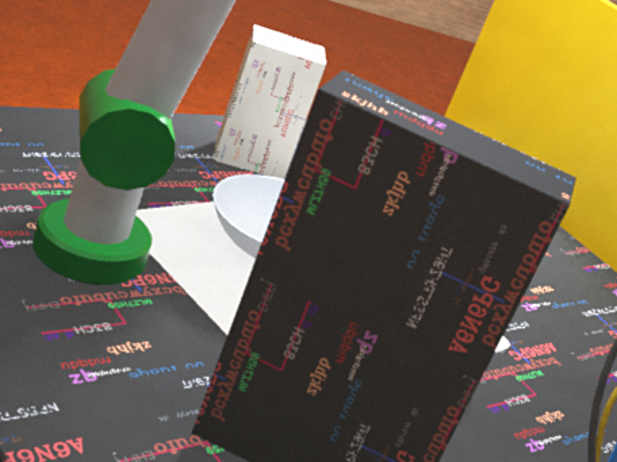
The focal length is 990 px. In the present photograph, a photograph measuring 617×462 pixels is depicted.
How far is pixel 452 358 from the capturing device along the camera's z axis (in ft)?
2.420

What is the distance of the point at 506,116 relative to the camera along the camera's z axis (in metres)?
1.588

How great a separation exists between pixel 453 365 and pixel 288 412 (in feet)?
0.481

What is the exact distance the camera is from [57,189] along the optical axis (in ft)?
3.623

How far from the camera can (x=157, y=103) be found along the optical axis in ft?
2.984

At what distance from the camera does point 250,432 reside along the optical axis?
2.702 ft

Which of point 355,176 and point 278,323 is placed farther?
point 278,323

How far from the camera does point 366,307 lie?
0.745 metres

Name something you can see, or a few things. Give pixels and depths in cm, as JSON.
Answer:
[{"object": "box", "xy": [378, 297], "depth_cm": 73.9}]

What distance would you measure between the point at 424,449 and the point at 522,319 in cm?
45.5

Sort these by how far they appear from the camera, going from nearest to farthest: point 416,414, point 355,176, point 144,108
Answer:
1. point 355,176
2. point 416,414
3. point 144,108

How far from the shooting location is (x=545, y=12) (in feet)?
4.967

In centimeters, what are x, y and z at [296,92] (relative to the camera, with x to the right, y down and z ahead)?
(-1.4, -17.4, 124.1)

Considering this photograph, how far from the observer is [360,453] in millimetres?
797

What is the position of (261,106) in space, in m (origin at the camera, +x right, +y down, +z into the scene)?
(-0.058, -0.157, 1.249)

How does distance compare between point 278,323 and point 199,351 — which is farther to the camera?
point 199,351

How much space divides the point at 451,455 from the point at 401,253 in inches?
11.46

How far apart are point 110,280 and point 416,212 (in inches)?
15.22
